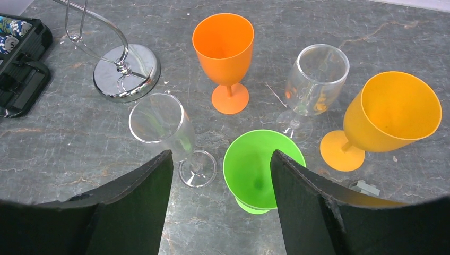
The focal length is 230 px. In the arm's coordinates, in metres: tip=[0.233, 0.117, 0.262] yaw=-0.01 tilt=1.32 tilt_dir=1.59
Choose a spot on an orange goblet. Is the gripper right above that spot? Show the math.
Orange goblet: at (224, 33)
Where the gripper would land: (231, 183)
Offset right in the image ≈ -0.009 m
Offset up in the image ≈ 0.227 m
Image right, in the arm's axes = (cos(yaw), sin(yaw)) = (cos(-0.01), sin(-0.01)) = (1.000, -0.010)
Image up, in the arm's axes = (-sin(yaw), cos(yaw)) = (0.010, 1.000)
Move = offset right × image right + offset up × image up = -0.009 × (1.000, -0.010) + 0.227 × (0.010, 1.000) = (-0.007, 0.227) m
New position = tip + move = (0.233, 0.117) + (-0.007, 0.227) = (0.226, 0.344) m
Distance to move = √((-0.007)² + 0.227²) = 0.227 m
Lined up (within 0.02 m)? 0.227 ≥ 0.02, so no
